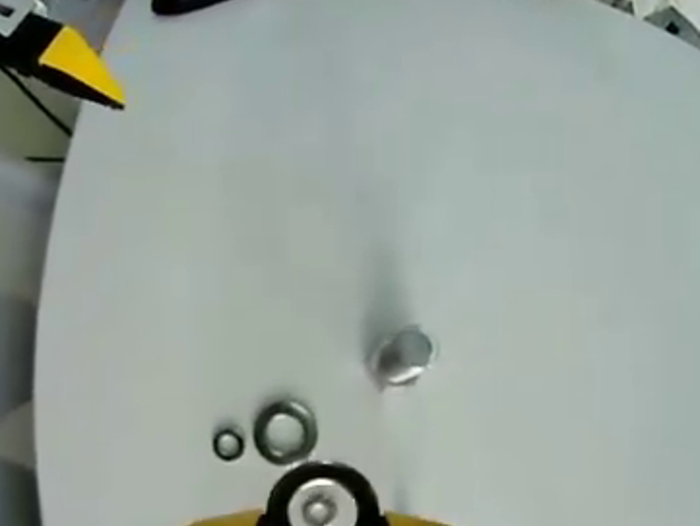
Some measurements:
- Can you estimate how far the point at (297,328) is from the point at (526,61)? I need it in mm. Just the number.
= 306
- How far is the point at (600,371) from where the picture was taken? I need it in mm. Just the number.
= 227
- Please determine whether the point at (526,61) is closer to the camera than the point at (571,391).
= nope
